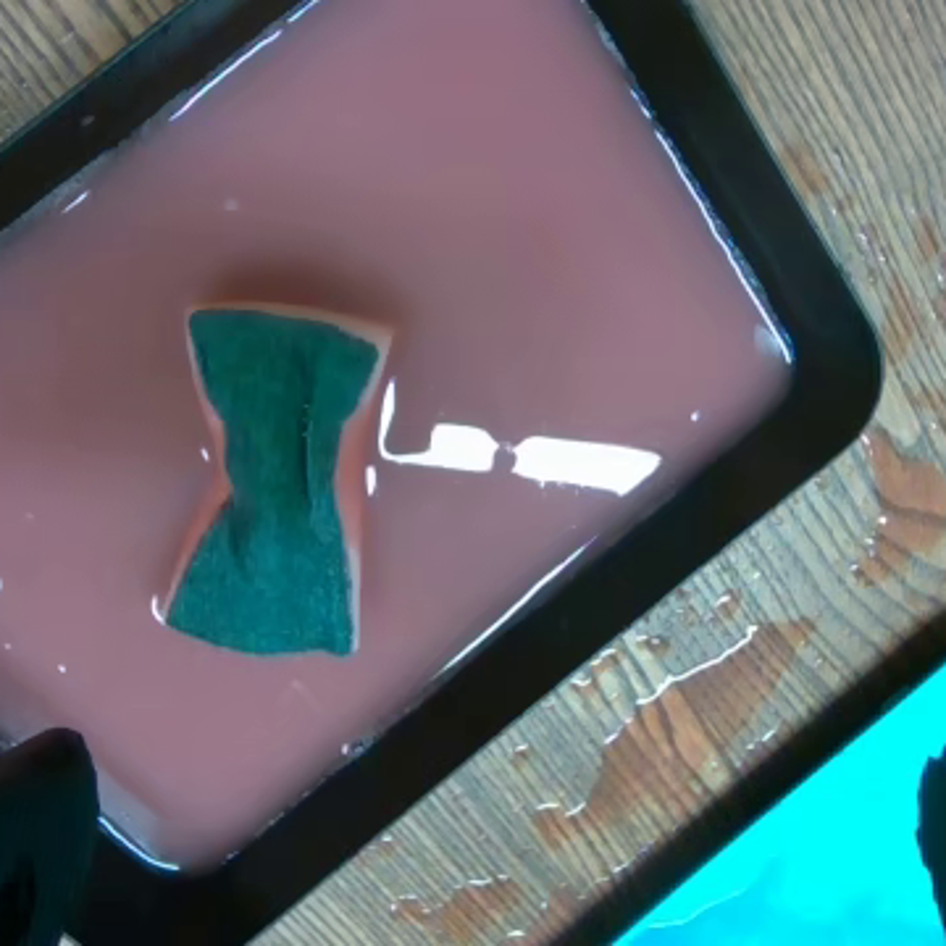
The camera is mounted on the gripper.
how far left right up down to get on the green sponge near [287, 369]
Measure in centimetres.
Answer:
About 5 cm to the left and 0 cm up.
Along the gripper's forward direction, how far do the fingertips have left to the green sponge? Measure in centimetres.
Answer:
Something like 13 cm.
